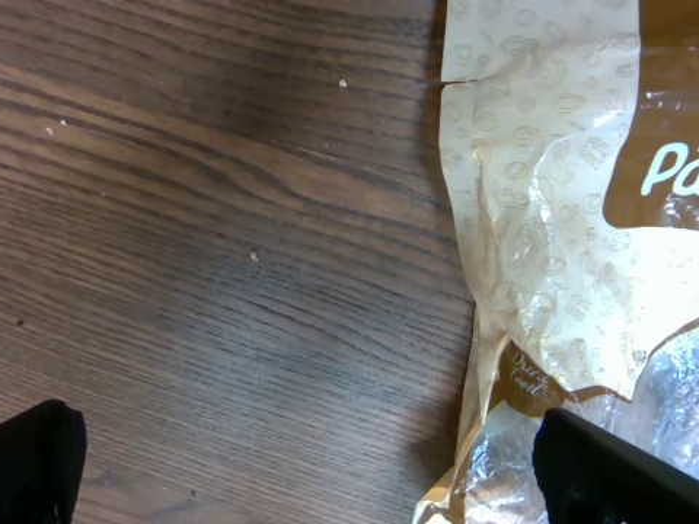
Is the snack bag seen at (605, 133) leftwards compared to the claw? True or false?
False
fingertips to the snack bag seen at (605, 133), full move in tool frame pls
Right 2.8 inches, up 2.0 inches, forward 1.7 inches
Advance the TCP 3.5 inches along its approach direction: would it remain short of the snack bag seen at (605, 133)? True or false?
False
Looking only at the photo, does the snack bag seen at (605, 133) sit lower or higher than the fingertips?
Higher
